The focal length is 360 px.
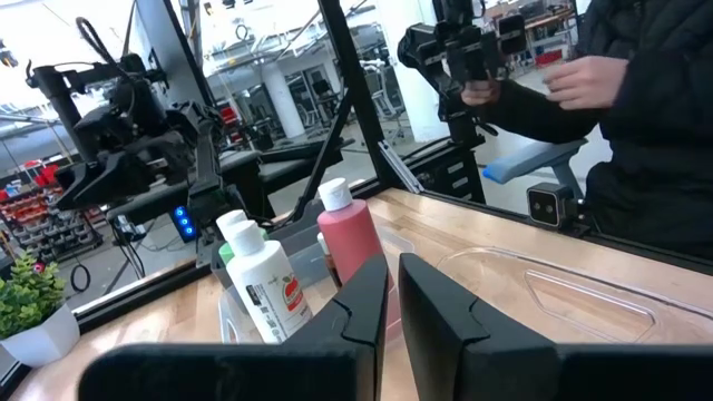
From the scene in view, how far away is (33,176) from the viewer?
3567 millimetres

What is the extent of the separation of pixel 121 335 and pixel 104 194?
295mm

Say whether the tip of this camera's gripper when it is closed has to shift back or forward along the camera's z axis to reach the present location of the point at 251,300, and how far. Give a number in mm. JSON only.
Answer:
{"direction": "forward", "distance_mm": 198}

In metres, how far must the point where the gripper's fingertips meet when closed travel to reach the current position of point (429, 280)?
0.026

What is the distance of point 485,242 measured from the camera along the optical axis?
483mm

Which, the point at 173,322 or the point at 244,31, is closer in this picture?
the point at 173,322

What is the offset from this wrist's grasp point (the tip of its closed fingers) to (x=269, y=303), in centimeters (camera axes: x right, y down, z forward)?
(-8.7, 6.5, 19.5)

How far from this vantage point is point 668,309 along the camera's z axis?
0.289 meters

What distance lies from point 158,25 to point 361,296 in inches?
47.98

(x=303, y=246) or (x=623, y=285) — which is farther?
(x=303, y=246)

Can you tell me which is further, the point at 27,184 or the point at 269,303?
the point at 27,184

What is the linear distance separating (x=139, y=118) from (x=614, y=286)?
623 mm

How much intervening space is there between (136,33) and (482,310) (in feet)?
4.597

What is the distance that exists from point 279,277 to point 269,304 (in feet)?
0.079

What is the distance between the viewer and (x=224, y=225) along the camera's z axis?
32.1cm

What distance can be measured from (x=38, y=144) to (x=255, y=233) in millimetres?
4521

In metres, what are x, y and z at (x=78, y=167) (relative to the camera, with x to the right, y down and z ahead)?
(-0.381, -0.049, 0.483)

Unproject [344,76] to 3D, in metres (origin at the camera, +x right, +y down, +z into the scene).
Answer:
(-0.033, -0.278, 0.783)

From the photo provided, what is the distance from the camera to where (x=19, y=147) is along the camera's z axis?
351.6cm

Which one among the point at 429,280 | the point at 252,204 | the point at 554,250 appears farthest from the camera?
the point at 252,204

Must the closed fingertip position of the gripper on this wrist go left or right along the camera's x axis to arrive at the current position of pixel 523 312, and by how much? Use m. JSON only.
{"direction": "right", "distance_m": 0.145}

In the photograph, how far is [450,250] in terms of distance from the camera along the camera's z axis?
495mm

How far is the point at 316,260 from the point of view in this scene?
493 millimetres

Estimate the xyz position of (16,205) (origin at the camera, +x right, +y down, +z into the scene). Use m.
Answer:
(-3.429, 0.014, 3.562)

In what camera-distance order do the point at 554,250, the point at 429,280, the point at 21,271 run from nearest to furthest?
the point at 429,280 < the point at 554,250 < the point at 21,271

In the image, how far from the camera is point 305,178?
1.300 metres

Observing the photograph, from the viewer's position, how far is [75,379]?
0.518m
